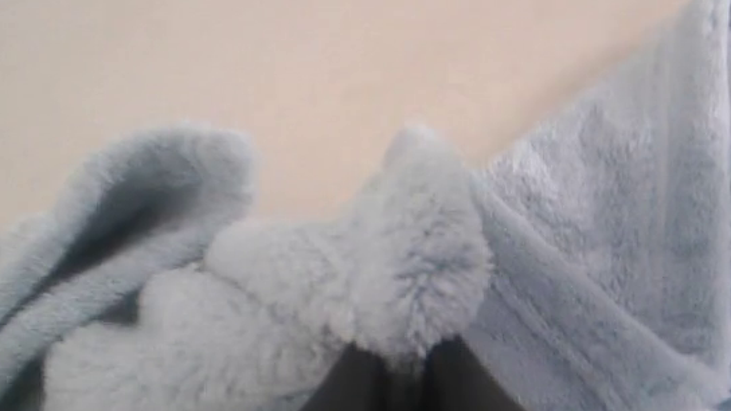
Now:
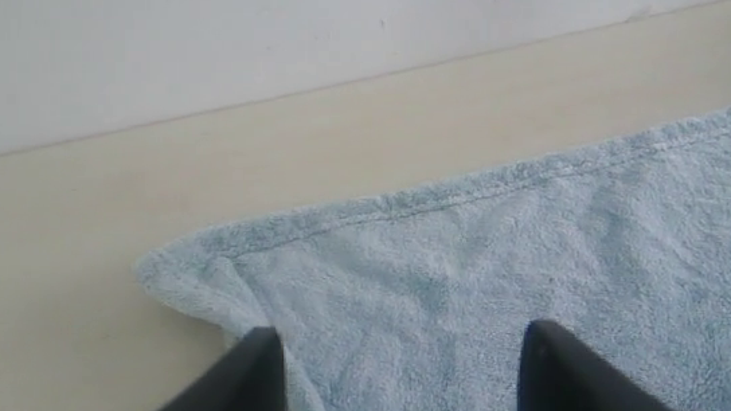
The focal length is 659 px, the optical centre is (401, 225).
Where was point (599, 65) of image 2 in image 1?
out of view
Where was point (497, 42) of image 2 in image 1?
out of view
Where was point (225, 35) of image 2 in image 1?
out of view
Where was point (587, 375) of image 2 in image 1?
on the gripper
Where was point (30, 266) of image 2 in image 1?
out of view
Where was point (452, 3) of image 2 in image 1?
out of view
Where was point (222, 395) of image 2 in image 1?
on the gripper
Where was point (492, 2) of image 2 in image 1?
out of view
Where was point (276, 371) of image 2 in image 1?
on the gripper
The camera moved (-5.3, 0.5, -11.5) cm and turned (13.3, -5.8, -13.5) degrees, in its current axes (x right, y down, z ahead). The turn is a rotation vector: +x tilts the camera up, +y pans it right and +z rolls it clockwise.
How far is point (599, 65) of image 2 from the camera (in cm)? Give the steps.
Same point in image 1: out of view, so can't triangulate
Estimated depth ~ 54.7 cm
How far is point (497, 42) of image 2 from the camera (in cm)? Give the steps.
Same point in image 1: out of view, so can't triangulate
Estimated depth ~ 56.3 cm
